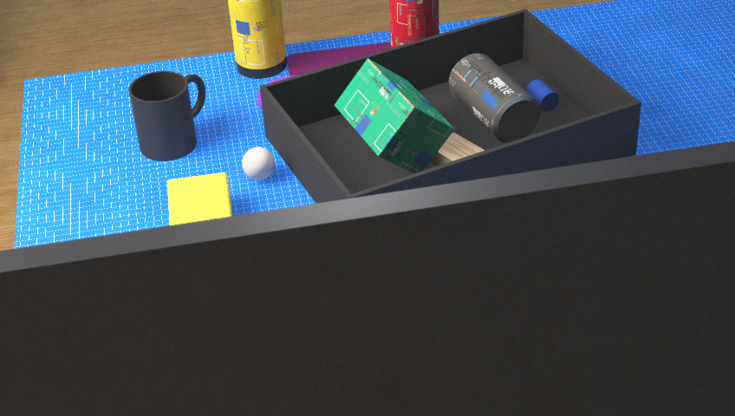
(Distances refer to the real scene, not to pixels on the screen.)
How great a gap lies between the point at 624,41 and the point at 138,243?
3.774 feet

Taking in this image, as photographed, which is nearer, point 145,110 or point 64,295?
point 64,295

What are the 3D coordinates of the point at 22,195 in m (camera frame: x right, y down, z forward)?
(-0.416, -0.015, 1.525)

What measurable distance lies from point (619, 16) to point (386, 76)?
46.0 cm

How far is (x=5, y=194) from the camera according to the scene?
264.7 centimetres

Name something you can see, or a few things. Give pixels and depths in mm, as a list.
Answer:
- cylinder [543, 94]: 1594 mm
- ball [258, 163]: 1500 mm

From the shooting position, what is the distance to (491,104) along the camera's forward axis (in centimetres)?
153.1

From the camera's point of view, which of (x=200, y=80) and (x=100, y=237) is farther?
(x=200, y=80)

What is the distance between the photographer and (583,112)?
63.12 inches

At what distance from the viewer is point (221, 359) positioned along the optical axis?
787mm

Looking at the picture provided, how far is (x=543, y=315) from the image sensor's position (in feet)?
2.677

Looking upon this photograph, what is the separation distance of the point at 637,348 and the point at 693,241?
0.093 m

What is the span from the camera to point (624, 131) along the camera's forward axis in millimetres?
1500

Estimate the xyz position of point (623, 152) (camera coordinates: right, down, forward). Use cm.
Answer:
(30.8, -6.6, 152.0)

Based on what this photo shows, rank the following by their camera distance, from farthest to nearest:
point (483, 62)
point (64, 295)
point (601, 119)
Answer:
point (483, 62)
point (601, 119)
point (64, 295)

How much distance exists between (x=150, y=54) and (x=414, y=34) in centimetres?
153.0

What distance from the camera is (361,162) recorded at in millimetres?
1540

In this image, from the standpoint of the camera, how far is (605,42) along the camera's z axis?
1.743 meters
